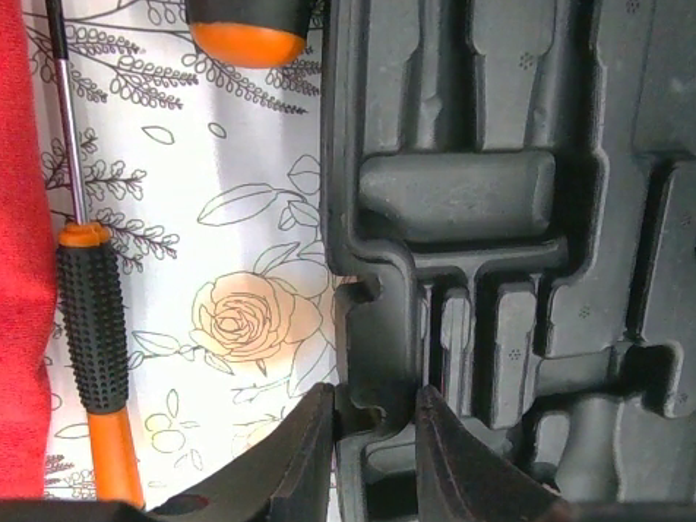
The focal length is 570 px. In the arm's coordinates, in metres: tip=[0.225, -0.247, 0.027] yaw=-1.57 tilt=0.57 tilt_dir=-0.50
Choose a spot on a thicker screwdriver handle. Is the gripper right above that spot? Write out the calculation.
Thicker screwdriver handle: pixel (247, 12)
Where the gripper would land: (372, 397)
Offset right in the picture ≈ -0.026 m
Offset up in the picture ≈ 0.088 m
Picture right, in the arm's axes = (cos(yaw), sin(yaw)) = (cos(-1.57), sin(-1.57)) = (0.001, -1.000)
Picture up, in the arm's axes = (-sin(yaw), cos(yaw)) = (1.000, 0.001)
Move = offset right × picture right + offset up × picture up = -0.026 × (0.001, -1.000) + 0.088 × (1.000, 0.001) = (0.088, 0.026) m
New position = tip + move = (0.225, -0.247) + (0.088, 0.026) = (0.313, -0.221) m
Length of the move = √(0.088² + 0.026²) = 0.092 m
Lined up (within 0.02 m)? 0.092 ≥ 0.02, so no
